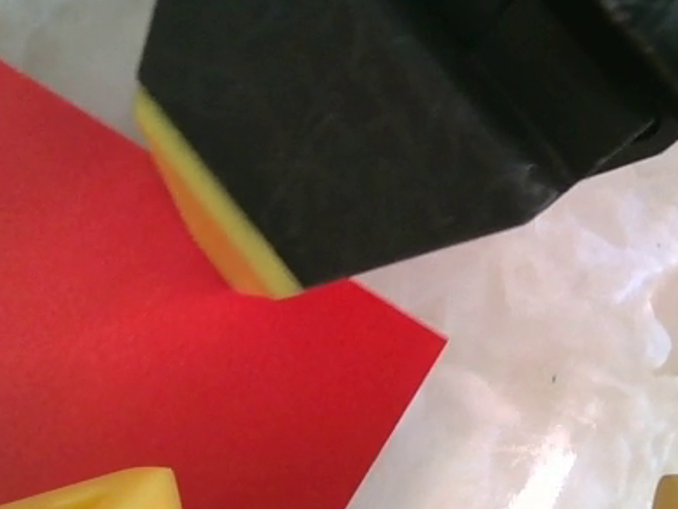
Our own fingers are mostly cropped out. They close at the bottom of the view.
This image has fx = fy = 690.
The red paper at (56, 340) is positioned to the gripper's left.
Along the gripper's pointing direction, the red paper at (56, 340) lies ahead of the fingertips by 46 millimetres.
